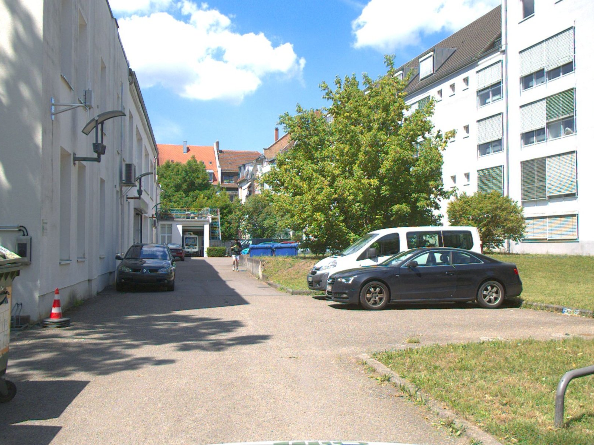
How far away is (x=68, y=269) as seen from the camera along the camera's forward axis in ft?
41.9

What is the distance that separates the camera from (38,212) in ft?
34.3

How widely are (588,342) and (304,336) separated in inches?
156

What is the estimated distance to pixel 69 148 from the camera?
41.9ft

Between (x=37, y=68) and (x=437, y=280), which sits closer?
(x=37, y=68)

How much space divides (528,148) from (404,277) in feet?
79.6

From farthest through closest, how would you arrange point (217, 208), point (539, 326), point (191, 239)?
point (217, 208) → point (191, 239) → point (539, 326)

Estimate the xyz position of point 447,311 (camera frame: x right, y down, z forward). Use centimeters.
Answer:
(330, 186, 1321)

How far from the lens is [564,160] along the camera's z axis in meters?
31.4

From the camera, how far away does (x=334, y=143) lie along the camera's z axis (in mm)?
30317

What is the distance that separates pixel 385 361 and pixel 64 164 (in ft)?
29.7

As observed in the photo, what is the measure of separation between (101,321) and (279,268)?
46.2 ft

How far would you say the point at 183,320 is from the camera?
37.7ft

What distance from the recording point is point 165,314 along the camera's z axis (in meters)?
12.5

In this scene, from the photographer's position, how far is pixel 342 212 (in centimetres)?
2670

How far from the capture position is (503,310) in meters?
13.5

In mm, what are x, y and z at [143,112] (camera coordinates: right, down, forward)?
(-8480, -5783, 32964)

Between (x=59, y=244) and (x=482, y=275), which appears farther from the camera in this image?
(x=482, y=275)

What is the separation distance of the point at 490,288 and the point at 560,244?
20531 millimetres

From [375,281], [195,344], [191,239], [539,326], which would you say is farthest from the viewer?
[191,239]

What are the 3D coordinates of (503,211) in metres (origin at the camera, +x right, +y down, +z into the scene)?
(10.70, -0.51, 31.14)

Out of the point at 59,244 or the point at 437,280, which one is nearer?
the point at 59,244

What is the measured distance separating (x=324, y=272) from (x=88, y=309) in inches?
237
